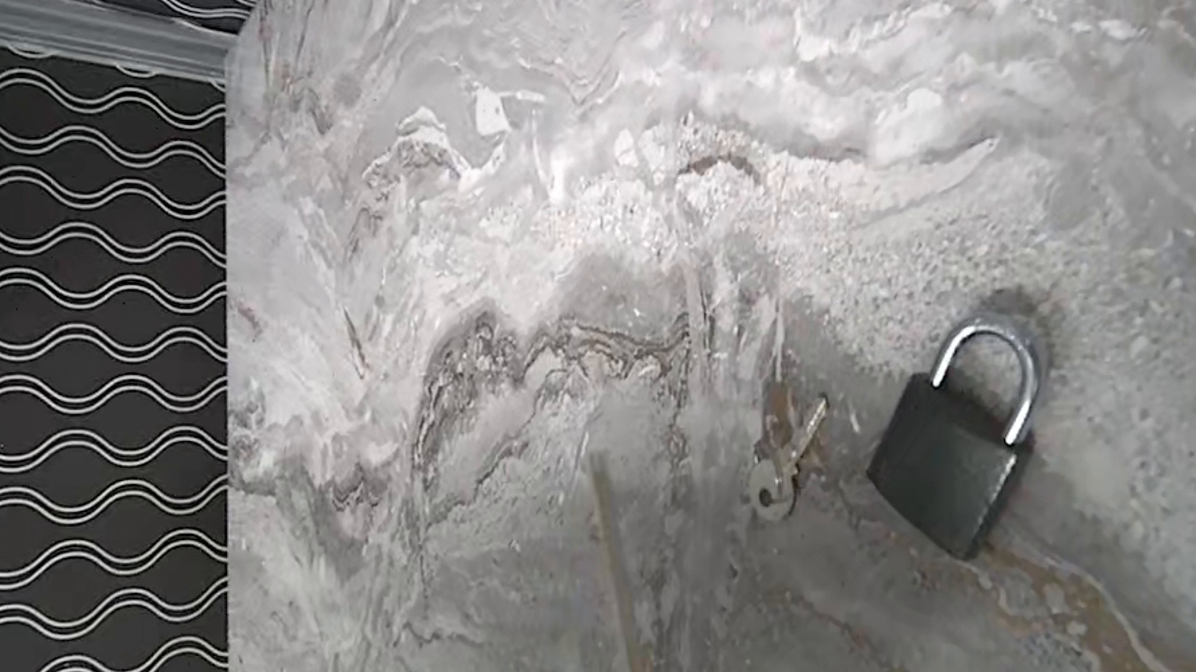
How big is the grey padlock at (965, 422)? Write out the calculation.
Real span ≈ 4.9 cm
Endpoints: (914, 527), (1012, 329)
Apparent span = √((1012 − 914)² + (527 − 329)²) = 221 px
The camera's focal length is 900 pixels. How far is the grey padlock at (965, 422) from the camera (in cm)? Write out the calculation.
Depth = focal length × real span ÷ apparent span = 900 × 4.9 ÷ 221 = 20.0 cm
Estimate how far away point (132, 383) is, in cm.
76.7
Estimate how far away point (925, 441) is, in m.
0.212
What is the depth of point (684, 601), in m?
0.294
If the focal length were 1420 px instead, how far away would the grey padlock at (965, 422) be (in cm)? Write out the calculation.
Depth = focal length × real span ÷ apparent span = 1420 × 4.9 ÷ 221 = 31.5 cm
